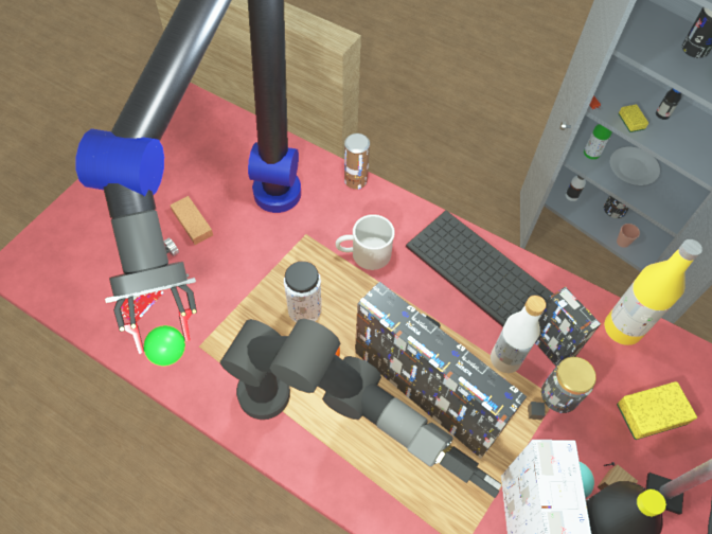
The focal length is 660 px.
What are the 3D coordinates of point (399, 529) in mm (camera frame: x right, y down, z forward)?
(75, 445, 1130)

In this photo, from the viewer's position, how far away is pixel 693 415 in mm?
1202

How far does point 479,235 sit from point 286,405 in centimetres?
54.6

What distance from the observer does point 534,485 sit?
97.4 centimetres

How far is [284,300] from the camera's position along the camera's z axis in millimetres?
1345

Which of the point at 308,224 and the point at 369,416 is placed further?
the point at 308,224

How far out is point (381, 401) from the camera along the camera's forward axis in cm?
109.9

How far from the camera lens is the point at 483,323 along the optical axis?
133.0cm

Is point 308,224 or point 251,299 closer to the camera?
point 251,299

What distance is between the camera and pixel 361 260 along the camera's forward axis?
1.367 meters

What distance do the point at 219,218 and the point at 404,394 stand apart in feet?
1.824

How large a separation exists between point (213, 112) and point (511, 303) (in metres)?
0.841

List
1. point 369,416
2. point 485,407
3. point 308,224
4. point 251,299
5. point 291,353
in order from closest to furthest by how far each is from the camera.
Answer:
point 291,353 → point 485,407 → point 369,416 → point 251,299 → point 308,224

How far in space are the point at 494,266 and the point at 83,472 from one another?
148.5 cm

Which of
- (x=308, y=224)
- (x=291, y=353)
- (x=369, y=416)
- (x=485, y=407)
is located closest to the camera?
(x=291, y=353)

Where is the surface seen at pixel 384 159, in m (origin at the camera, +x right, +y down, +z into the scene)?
(0.117, -0.447, 2.746)

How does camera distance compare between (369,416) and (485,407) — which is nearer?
(485,407)

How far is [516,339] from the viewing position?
1157 millimetres

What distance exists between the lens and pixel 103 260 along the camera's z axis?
1.386 metres

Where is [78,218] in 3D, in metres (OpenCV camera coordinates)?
(-0.605, -0.105, 1.437)

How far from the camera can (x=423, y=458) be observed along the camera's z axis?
103.7cm

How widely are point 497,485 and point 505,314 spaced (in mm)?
362

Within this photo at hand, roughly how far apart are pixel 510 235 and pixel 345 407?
1.622m
